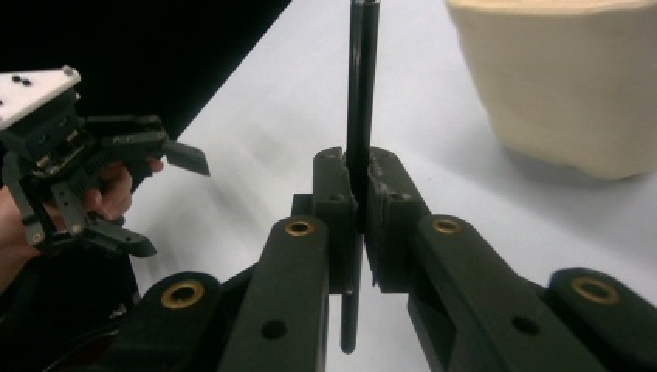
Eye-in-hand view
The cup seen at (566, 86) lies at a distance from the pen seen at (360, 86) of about 89 mm.
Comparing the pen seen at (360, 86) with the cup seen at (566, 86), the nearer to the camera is the pen.
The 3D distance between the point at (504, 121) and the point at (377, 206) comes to 124 mm.
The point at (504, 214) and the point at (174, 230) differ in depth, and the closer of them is the point at (504, 214).
